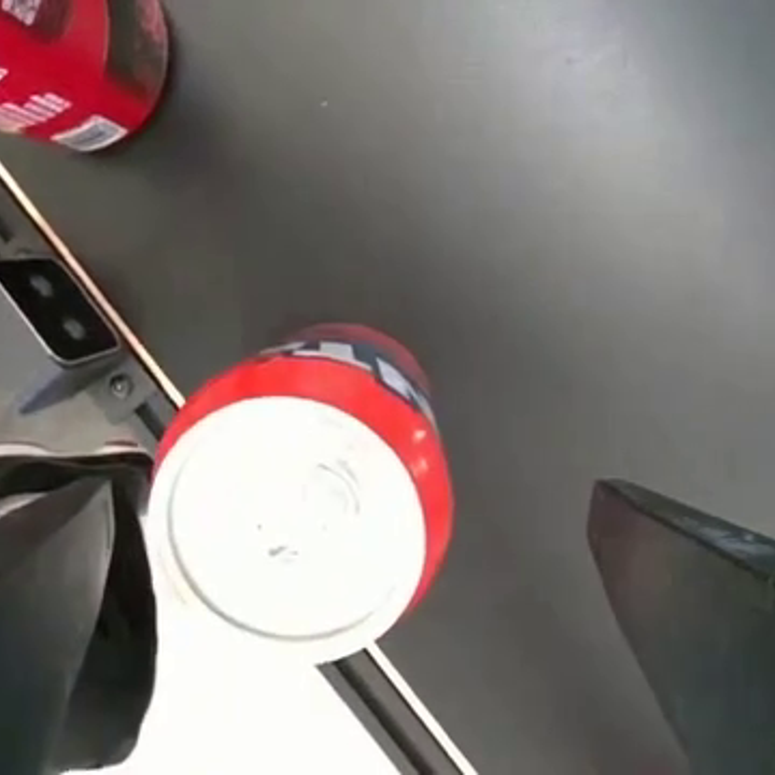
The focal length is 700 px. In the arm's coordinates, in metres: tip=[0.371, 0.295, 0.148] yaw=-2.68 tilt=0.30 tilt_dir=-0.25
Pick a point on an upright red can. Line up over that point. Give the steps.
Upright red can: at (308, 506)
Where the gripper would land: (367, 479)
Offset right in the image ≈ -0.011 m
Offset up in the image ≈ -0.006 m
Image right, in the arm's axes = (cos(yaw), sin(yaw)) = (cos(-2.68), sin(-2.68)) = (-0.895, -0.445)
Image up, in the arm's axes = (-sin(yaw), cos(yaw)) = (0.445, -0.895)
Move = offset right × image right + offset up × image up = -0.011 × (-0.895, -0.445) + (-0.006) × (0.445, -0.895) = (0.007, 0.010) m
Goal = tip + move = (0.371, 0.295) + (0.007, 0.010) = (0.378, 0.305) m
Distance to move = √(0.007² + 0.010²) = 0.012 m
Lined up to begin with (within 0.02 m)? 0.012 < 0.02, so yes
